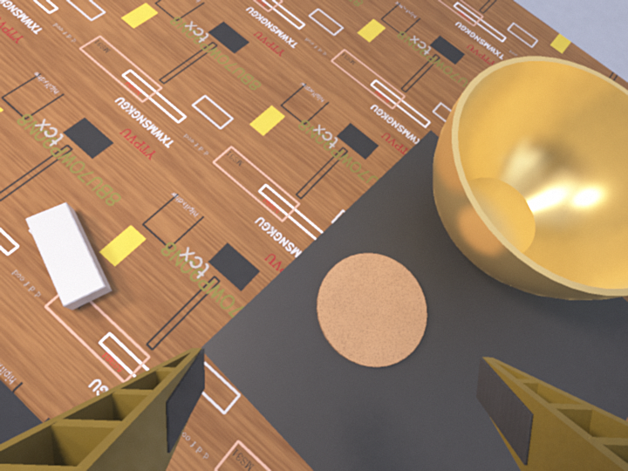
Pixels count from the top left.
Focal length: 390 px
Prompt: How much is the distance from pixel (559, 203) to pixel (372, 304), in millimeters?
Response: 212

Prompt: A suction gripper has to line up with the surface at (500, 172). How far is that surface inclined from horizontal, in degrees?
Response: 43

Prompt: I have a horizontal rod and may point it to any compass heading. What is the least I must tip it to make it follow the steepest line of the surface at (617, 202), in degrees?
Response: 66

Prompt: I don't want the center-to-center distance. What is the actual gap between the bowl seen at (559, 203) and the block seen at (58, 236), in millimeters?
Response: 260

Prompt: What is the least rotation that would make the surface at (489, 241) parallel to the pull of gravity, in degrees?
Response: 2

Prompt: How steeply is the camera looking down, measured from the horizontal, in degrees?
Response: 68

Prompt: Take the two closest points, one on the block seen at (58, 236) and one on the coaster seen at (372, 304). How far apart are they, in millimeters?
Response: 162

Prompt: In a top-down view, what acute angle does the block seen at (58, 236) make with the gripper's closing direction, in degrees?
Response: 57

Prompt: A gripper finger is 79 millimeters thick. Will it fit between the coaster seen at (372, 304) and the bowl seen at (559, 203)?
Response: No.

